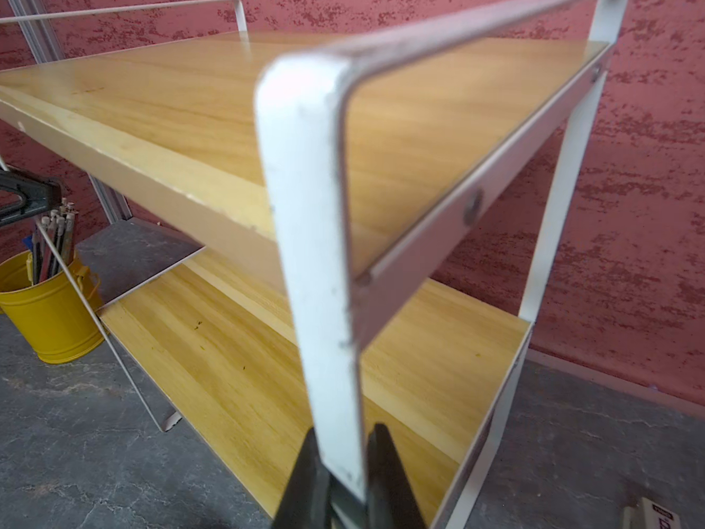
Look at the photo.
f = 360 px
Q: distance camera the surface at column 594, row 358
A) 12.5 centimeters B) 44.9 centimeters C) 23.7 centimeters D) 6.6 centimeters
A: B
Q: distance camera the surface at column 252, row 352
A) 16.1 centimeters B) 25.6 centimeters
A: B
Q: distance camera the surface at column 661, row 309
A) 18.5 centimeters B) 38.0 centimeters
A: B
Q: distance camera the surface at column 489, row 192
A) 8.8 centimeters B) 15.7 centimeters C) 28.1 centimeters
A: A
